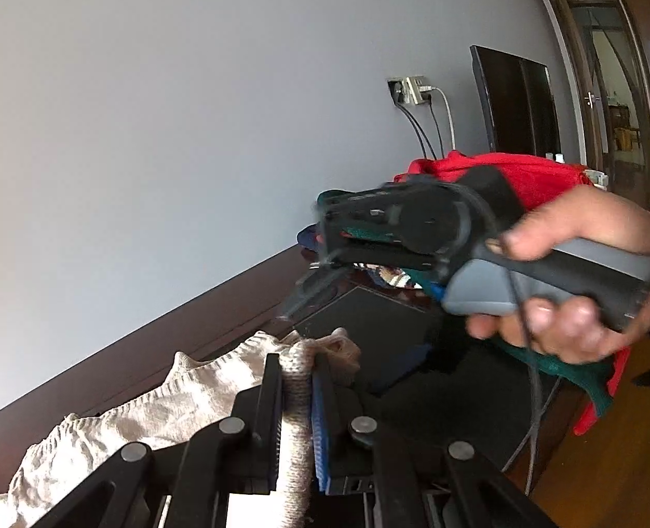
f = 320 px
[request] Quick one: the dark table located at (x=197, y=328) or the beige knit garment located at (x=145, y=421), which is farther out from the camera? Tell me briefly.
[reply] It's the dark table.
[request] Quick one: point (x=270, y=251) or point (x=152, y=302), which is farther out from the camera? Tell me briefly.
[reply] It's point (x=270, y=251).
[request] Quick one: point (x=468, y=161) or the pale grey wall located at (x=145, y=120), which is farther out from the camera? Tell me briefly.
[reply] It's the pale grey wall located at (x=145, y=120).
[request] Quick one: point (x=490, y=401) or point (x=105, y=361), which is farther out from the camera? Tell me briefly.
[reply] It's point (x=105, y=361).
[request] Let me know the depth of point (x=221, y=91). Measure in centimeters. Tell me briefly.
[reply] I'd say 53.5 cm.
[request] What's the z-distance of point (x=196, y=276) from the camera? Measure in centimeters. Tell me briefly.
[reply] I'd estimate 57.5 cm.
